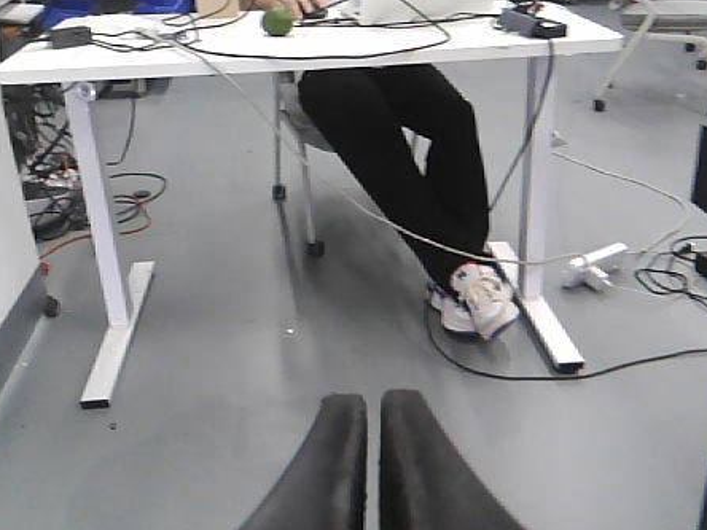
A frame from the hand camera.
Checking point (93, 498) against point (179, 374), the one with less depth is point (93, 498).
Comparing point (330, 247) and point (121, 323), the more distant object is point (330, 247).
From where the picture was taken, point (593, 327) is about 6.4 feet away.
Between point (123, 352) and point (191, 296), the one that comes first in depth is point (123, 352).
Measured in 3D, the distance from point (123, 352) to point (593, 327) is 3.8 feet.
